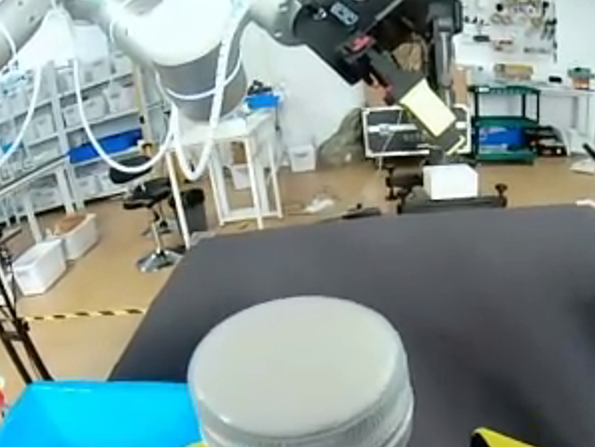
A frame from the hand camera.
range to the gray-capped bottle @ (306,400) = 6 centimetres
the spot at (58,360) z-depth = 175 centimetres
distance camera to the spot at (444,2) = 213 centimetres
the spot at (354,122) distance from viewpoint = 409 centimetres
distance camera to the spot at (176,322) = 46 centimetres
